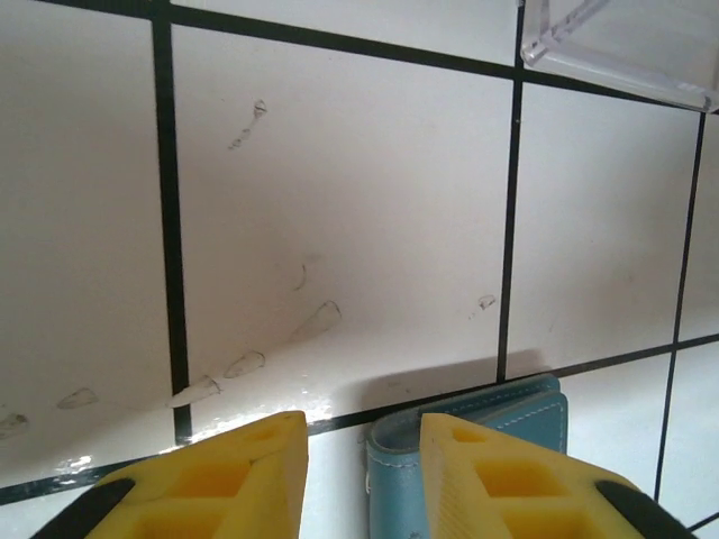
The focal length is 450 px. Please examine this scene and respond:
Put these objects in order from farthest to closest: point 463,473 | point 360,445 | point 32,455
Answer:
point 360,445
point 32,455
point 463,473

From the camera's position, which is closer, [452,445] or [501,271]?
[452,445]

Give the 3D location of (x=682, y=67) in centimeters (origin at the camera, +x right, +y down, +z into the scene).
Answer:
(12.3, -7.7, 16.6)

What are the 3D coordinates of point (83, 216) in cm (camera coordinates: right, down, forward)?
(-5.7, -1.2, 9.1)

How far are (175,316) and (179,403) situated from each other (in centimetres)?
2.1

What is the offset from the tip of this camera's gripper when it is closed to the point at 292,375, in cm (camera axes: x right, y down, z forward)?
(-1.8, -0.7, 2.3)

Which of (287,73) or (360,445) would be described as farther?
(360,445)

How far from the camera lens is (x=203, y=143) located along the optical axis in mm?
99

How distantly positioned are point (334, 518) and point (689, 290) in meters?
0.17

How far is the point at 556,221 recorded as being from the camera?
0.15 m

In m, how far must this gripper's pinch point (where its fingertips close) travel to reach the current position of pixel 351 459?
0.04

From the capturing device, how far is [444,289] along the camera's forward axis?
0.13 meters

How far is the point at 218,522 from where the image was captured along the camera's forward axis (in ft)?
0.19

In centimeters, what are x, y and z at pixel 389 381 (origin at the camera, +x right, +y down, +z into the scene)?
(0.9, 3.2, 13.0)

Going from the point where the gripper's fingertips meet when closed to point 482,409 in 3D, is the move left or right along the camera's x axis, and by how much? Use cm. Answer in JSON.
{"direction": "right", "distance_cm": 3.7}

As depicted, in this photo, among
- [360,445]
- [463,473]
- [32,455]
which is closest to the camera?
[463,473]

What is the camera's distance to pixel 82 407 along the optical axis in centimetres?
9.6

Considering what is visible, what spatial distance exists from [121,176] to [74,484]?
0.07 metres

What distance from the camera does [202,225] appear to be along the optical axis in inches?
3.99

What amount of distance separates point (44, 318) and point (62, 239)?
0.66 inches

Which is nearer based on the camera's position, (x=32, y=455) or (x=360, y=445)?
(x=32, y=455)

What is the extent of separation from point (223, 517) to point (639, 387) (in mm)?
188

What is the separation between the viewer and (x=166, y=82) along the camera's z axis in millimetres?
94

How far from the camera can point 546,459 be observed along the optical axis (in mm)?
69

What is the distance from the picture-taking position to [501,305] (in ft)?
0.47

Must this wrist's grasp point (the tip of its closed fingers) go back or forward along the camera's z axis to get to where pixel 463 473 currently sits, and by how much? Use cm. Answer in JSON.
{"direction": "back", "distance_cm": 2.8}

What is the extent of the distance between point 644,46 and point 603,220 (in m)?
0.06
